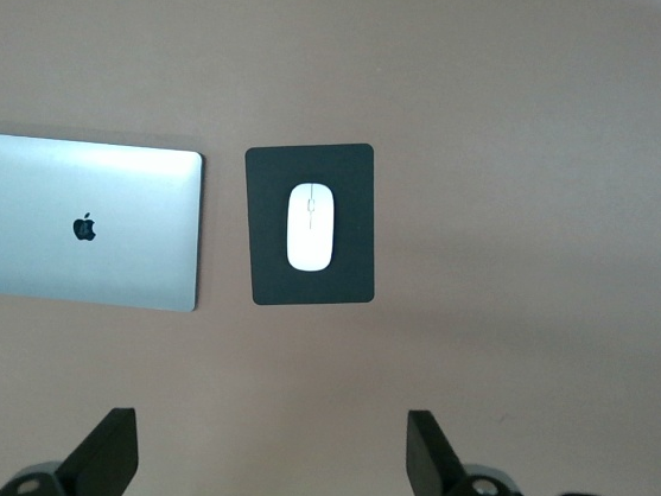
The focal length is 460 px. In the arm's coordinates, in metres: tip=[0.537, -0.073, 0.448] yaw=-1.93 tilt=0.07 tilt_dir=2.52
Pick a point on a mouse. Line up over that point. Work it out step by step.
Mouse: at (309, 224)
Spot straight below the gripper: (298, 256)
Offset right in the picture ≈ 0.015 m
Offset up in the picture ≈ 0.041 m
Picture right, in the arm's axes = (cos(yaw), sin(yaw)) = (cos(-1.93), sin(-1.93)) = (-0.352, -0.936)
Picture up, in the arm's axes = (-sin(yaw), cos(yaw)) = (0.936, -0.352)
Move = offset right × picture right + offset up × picture up = 0.015 × (-0.352, -0.936) + 0.041 × (0.936, -0.352) = (0.033, -0.028) m
New position = tip + move = (0.537, -0.073) + (0.033, -0.028) = (0.570, -0.101) m
Distance to move = √(0.033² + (-0.028)²) = 0.043 m
Lined up before moving (within 0.02 m)? 0.043 ≥ 0.02, so no
